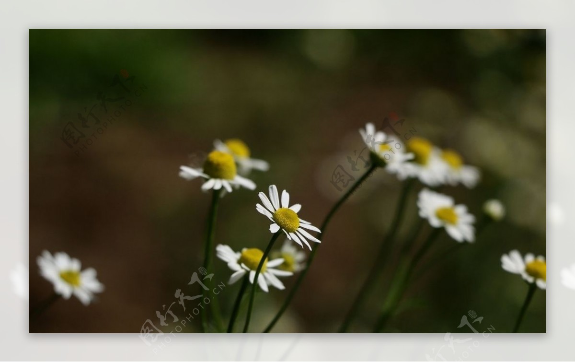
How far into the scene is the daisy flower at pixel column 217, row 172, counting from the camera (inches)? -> Its depth is about 9.7 in.
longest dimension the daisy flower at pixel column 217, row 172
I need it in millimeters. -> It comes to about 23 mm.
